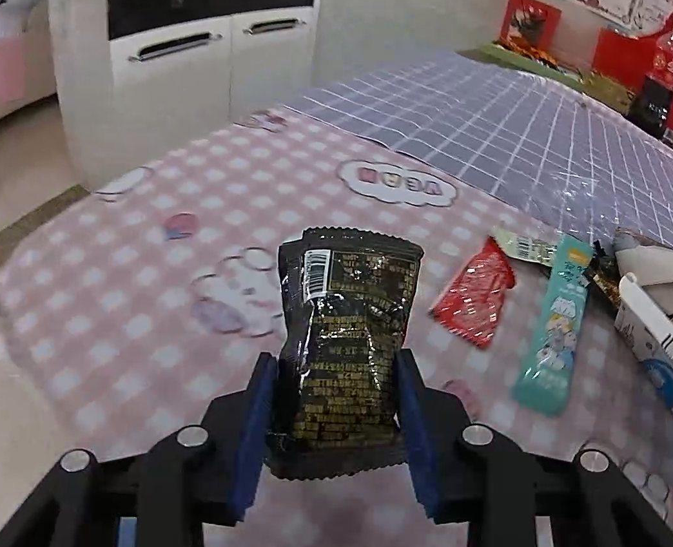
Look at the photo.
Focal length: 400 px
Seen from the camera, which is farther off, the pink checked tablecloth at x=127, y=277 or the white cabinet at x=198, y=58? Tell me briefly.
The white cabinet, it's more distant.

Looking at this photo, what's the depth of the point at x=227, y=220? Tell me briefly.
0.248 meters from the camera.

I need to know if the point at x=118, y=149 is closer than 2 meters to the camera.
yes

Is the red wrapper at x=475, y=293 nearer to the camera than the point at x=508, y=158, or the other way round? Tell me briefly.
The red wrapper at x=475, y=293 is in front.

